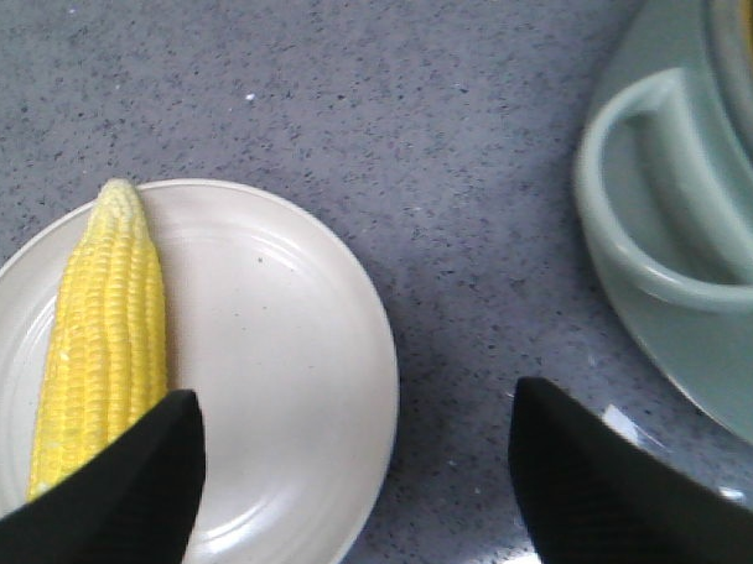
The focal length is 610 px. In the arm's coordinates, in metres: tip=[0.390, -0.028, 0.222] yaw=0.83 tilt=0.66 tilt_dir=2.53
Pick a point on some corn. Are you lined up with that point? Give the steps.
Corn: at (104, 380)
Spot straight below the gripper: (380, 436)
Error right in the image ≈ -0.105 m
Error up in the image ≈ 0.020 m
Image right, in the arm's axes = (cos(yaw), sin(yaw)) = (cos(0.83), sin(0.83)) = (0.675, 0.738)
Image up, in the arm's axes = (-sin(yaw), cos(yaw)) = (-0.738, 0.675)
Move = error right × image right + error up × image up = -0.105 × (0.675, 0.738) + 0.020 × (-0.738, 0.675) = (-0.086, -0.064) m
Goal = tip + move = (0.390, -0.028) + (-0.086, -0.064) = (0.304, -0.092) m
Length of the move = √((-0.086)² + (-0.064)²) = 0.107 m
Lined up (within 0.02 m)? 0.107 ≥ 0.02, so no
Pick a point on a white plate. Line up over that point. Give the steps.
White plate: at (280, 339)
Spot straight below the gripper: (380, 436)
Error right in the image ≈ -0.046 m
Error up in the image ≈ 0.043 m
Image right, in the arm's axes = (cos(yaw), sin(yaw)) = (cos(0.83), sin(0.83)) = (0.675, 0.738)
Image up, in the arm's axes = (-sin(yaw), cos(yaw)) = (-0.738, 0.675)
Move = error right × image right + error up × image up = -0.046 × (0.675, 0.738) + 0.043 × (-0.738, 0.675) = (-0.063, -0.005) m
Goal = tip + move = (0.390, -0.028) + (-0.063, -0.005) = (0.327, -0.033) m
Length of the move = √((-0.063)² + (-0.005)²) = 0.063 m
Lined up before moving (within 0.02 m)? 0.063 ≥ 0.02, so no
